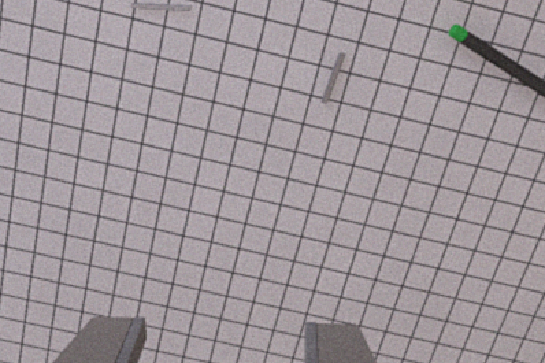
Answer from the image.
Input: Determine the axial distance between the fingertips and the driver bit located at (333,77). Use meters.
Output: 0.267 m
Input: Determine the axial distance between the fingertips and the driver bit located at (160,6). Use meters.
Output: 0.267 m
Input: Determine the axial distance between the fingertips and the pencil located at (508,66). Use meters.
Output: 0.264 m
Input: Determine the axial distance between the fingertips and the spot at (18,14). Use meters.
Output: 0.269 m
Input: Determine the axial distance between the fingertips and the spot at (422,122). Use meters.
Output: 0.271 m
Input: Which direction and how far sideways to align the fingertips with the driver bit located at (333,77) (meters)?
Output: right 0.033 m
